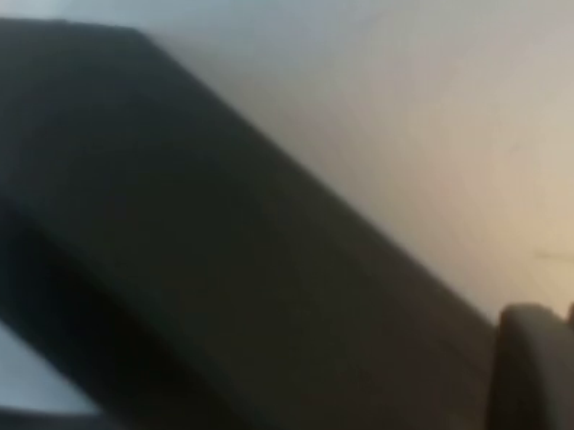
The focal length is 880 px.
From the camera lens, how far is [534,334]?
107 millimetres

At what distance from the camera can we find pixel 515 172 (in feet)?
0.66

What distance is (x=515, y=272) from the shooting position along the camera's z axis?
20.4 centimetres

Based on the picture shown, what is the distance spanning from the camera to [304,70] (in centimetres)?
21.0

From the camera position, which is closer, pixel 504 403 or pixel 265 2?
pixel 504 403

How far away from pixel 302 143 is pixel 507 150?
4.7 centimetres

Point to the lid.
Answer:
(201, 254)

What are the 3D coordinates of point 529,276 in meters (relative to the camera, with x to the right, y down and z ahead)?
(0.054, 0.014, 0.203)

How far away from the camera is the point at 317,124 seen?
8.30 inches

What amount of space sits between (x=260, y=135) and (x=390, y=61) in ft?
0.12

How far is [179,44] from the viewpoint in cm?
22.0

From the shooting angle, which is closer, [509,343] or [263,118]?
[509,343]

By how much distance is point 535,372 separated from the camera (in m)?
0.10

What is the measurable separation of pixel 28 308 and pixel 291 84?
0.08 meters

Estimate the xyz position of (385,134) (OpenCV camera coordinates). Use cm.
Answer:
(2.3, -1.9, 20.7)

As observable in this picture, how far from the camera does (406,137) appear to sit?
20.6 centimetres

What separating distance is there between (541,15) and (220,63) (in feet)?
0.24
